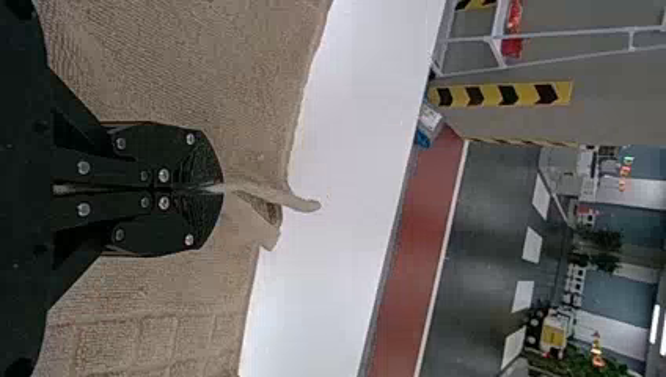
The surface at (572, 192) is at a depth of 7.13 m.
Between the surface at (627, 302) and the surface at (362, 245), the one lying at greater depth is the surface at (627, 302).
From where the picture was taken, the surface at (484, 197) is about 3.72 m away.
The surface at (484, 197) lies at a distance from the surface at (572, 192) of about 4.77 m.
